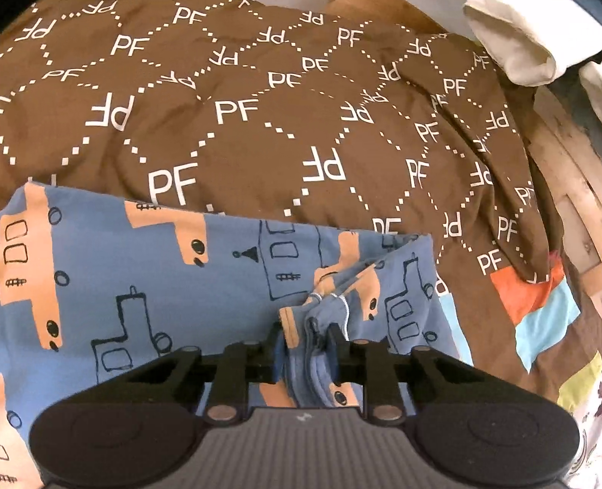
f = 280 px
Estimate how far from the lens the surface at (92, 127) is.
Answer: 12.9 cm
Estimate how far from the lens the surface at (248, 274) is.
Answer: 15.6 cm
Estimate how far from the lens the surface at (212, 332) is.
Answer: 13.8 cm
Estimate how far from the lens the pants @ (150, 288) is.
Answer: 12.9 cm
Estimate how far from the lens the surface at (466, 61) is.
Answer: 27.8 cm
